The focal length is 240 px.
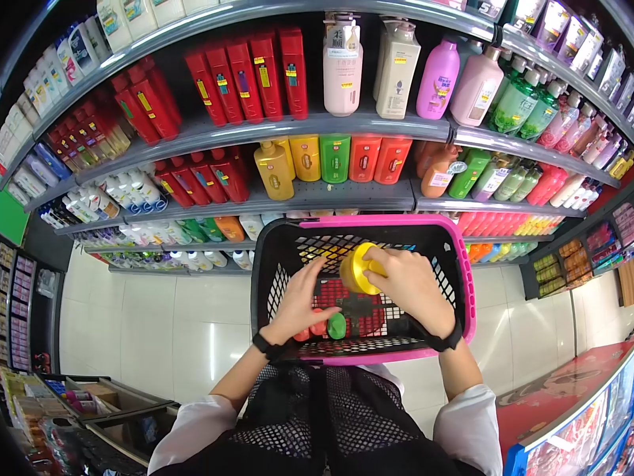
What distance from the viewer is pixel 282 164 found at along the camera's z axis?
0.653m

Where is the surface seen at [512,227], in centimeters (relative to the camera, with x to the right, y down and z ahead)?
(100.3, -6.7, 95.2)

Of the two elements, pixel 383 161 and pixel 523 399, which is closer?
pixel 383 161

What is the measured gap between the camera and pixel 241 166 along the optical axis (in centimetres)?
74.7

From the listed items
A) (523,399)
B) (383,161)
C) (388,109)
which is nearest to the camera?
(388,109)

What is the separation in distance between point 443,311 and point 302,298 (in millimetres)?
241

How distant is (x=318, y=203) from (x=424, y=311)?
0.602 meters

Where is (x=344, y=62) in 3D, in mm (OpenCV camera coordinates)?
(45, -319, 355)

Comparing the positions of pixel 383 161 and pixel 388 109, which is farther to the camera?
pixel 383 161

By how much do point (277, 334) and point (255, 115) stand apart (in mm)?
447

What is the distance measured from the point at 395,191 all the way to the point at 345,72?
1.627 feet

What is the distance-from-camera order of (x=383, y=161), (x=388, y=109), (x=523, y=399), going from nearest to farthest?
(x=388, y=109), (x=383, y=161), (x=523, y=399)

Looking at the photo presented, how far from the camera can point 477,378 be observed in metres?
0.277

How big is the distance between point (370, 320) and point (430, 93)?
83.3 cm

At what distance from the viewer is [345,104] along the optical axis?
443 millimetres

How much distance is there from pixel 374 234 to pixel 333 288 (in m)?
0.399

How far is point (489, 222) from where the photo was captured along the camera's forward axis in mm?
931

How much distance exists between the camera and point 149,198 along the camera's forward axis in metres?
0.748

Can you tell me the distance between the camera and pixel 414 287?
0.293m

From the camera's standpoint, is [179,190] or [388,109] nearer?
[388,109]

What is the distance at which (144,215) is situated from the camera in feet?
2.722

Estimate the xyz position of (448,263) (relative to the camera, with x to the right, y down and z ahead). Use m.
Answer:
(0.395, 0.075, 0.652)

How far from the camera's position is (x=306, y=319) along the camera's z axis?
0.423 m
